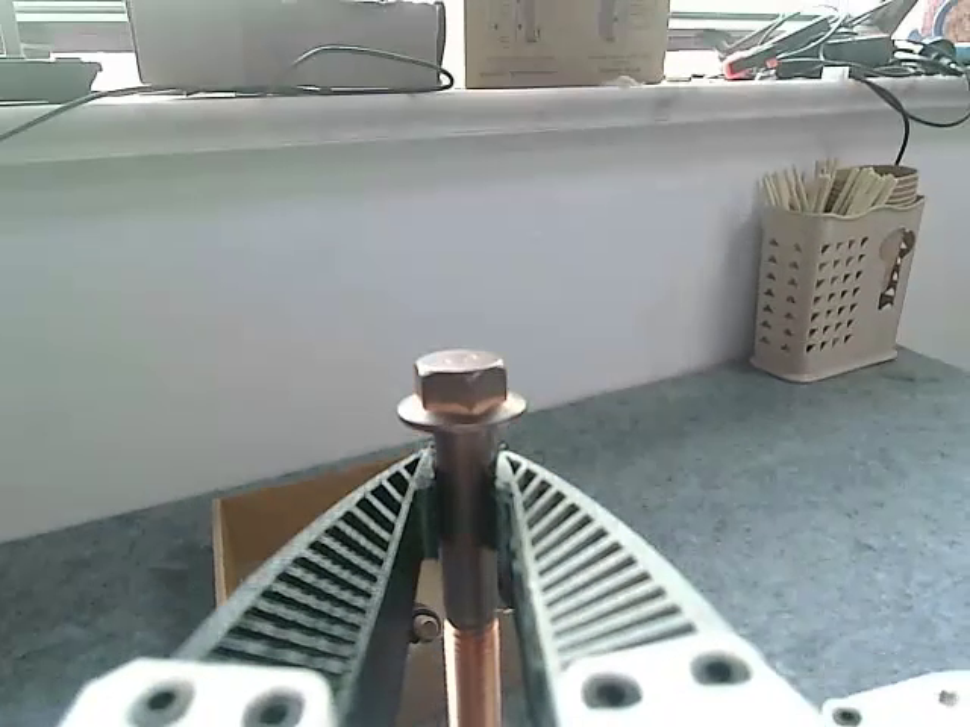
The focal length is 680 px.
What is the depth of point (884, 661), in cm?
34.2
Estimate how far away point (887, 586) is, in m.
0.390
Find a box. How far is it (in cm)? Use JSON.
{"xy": [523, 44], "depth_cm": 52.6}
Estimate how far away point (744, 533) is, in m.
0.439
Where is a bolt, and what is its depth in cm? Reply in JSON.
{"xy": [463, 385], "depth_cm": 11.4}
